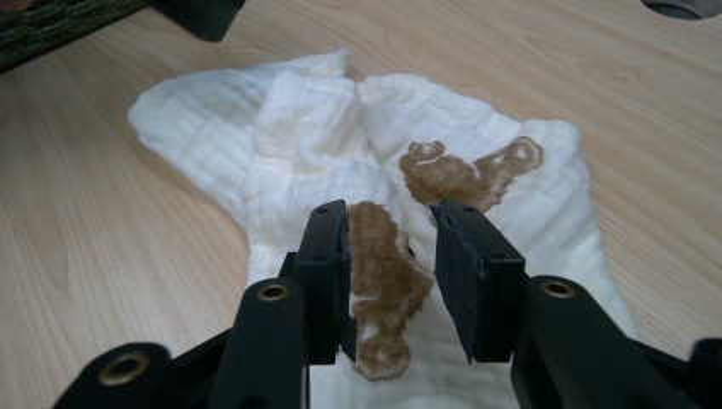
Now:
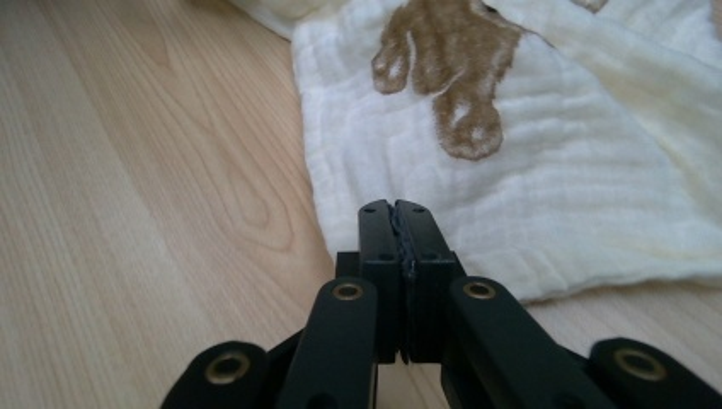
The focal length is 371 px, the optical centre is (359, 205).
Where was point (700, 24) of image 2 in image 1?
[595, 249]
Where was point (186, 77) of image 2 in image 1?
[82, 305]
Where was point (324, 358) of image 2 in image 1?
on the gripper
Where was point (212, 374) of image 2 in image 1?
on the gripper
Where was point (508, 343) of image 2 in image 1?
on the gripper
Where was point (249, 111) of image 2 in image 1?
hidden
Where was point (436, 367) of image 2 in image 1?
on the gripper
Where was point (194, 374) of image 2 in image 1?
on the gripper
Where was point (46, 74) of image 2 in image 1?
out of view
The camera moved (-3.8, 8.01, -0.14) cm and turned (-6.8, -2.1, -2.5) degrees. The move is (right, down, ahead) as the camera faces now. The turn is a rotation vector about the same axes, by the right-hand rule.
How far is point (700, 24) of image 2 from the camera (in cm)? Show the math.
Match in image 1: (595, 249)
Lens distortion: small
Corrected for the turn = (595, 249) rotated by (6.8, 2.1, 2.5) degrees = (611, 216)
Parallax in y = 216 - 24 = 192 px
Pixels from centre = 216 - 205 = 11 px
Depth = (focal length · move down - pixels from centre · move ahead) / parallax = (371 · 8.01 - 11 · (-0.14)) / 192 = (2971.71 - (-1.54)) / 192 = 2973.25 / 192 = 15.5 cm
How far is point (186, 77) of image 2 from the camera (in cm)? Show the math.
Match in image 1: (82, 305)
Lens distortion: small
Corrected for the turn = (82, 305) rotated by (6.8, 2.1, 2.5) degrees = (105, 246)
Parallax in y = 246 - 77 = 169 px
Pixels from centre = 246 - 205 = 41 px
Depth = (focal length · move down - pixels from centre · move ahead) / parallax = (371 · 8.01 - 41 · (-0.14)) / 169 = (2971.71 - (-5.74)) / 169 = 2977.45 / 169 = 17.6 cm
